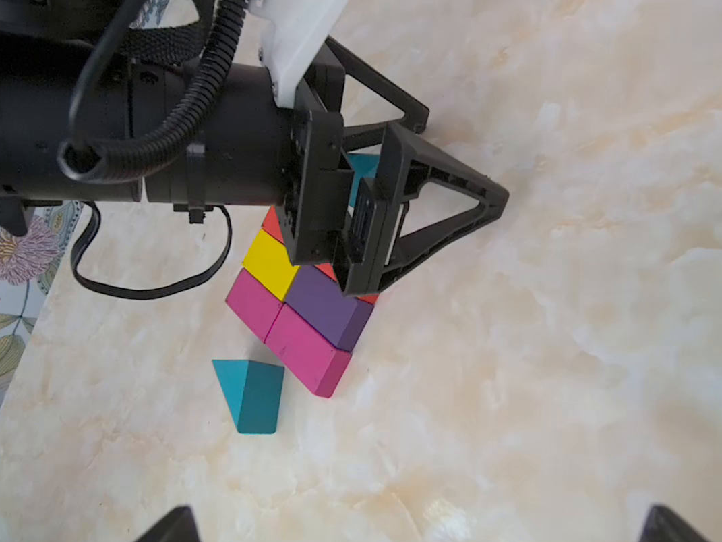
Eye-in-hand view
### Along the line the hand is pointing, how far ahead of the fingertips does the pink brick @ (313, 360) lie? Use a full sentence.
The forward distance from the fingertips along the approach axis to the pink brick @ (313, 360) is 16.2 cm.

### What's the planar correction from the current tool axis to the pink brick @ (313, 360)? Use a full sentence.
The sideways and vertical offset from the gripper's axis to the pink brick @ (313, 360) is 6.5 cm to the left and 7.4 cm down.

